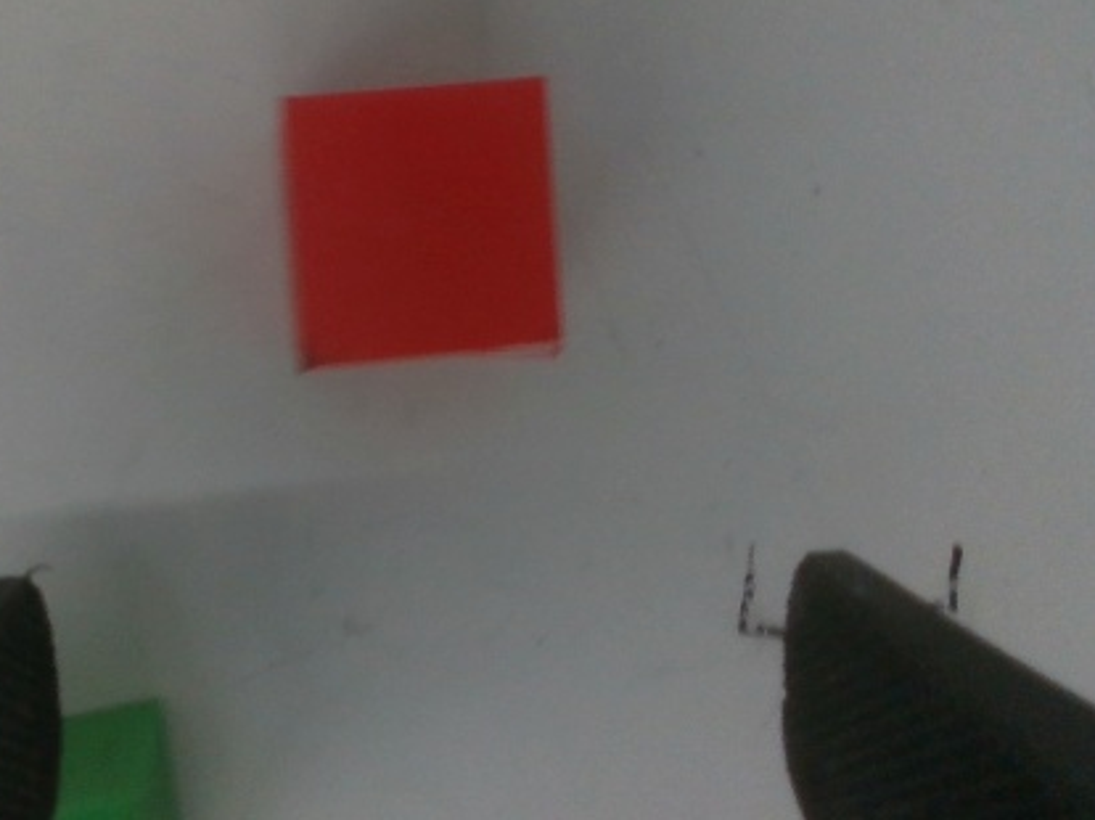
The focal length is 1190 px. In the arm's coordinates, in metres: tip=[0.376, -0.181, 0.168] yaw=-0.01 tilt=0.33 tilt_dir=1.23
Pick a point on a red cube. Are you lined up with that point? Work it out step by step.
Red cube: at (424, 226)
Where the gripper would land: (338, 428)
Gap right in the image ≈ 0.015 m
Gap up in the image ≈ 0.043 m
Image right, in the arm's axes = (cos(yaw), sin(yaw)) = (cos(-0.01), sin(-0.01)) = (1.000, -0.010)
Image up, in the arm's axes = (-sin(yaw), cos(yaw)) = (0.010, 1.000)
Move = gap right × image right + gap up × image up = 0.015 × (1.000, -0.010) + 0.043 × (0.010, 1.000) = (0.015, 0.043) m
Goal = tip + move = (0.376, -0.181) + (0.015, 0.043) = (0.391, -0.138) m
Distance to move = √(0.015² + 0.043²) = 0.046 m
Lined up (within 0.02 m)? 0.046 ≥ 0.02, so no
